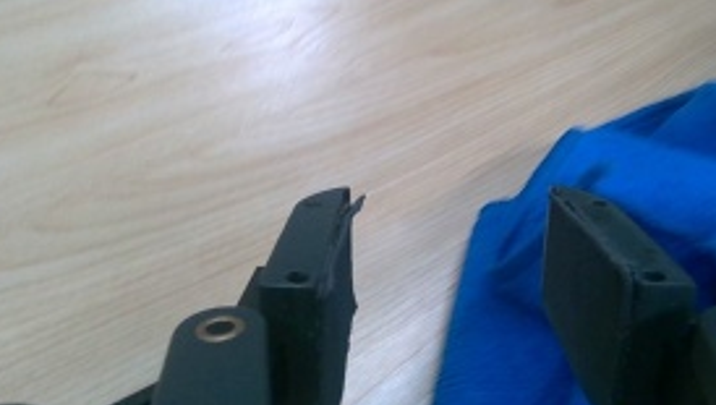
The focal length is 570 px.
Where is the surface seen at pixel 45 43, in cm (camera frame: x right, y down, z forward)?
(-12.3, -6.3, 23.0)

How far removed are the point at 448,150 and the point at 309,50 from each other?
7.7cm

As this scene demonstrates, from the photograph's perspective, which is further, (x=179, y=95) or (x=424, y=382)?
(x=179, y=95)

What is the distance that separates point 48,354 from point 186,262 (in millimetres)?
43

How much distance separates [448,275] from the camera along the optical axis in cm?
18.2

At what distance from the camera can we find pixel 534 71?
0.255 meters

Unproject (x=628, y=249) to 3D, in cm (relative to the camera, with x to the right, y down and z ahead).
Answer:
(3.8, 0.7, 7.7)

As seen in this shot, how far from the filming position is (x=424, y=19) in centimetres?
27.1

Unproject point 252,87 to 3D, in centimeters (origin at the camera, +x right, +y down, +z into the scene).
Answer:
(-4.2, -4.6, 22.7)

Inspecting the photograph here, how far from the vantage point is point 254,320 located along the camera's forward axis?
7.1 centimetres

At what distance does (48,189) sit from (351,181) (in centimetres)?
9.8

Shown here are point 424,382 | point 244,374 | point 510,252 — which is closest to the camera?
point 244,374

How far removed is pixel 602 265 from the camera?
7.7 centimetres

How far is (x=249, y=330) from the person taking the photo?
0.069 m

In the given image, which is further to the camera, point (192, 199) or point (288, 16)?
point (288, 16)

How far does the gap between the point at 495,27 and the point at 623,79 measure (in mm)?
66

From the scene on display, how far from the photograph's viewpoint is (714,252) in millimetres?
145

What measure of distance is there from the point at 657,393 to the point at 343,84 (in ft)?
0.602

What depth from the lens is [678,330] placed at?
69 mm

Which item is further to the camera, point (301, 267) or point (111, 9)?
point (111, 9)

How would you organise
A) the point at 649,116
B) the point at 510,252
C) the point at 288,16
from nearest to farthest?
the point at 510,252 → the point at 649,116 → the point at 288,16

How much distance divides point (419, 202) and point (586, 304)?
0.119 m

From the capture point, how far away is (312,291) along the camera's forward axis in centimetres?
7.4
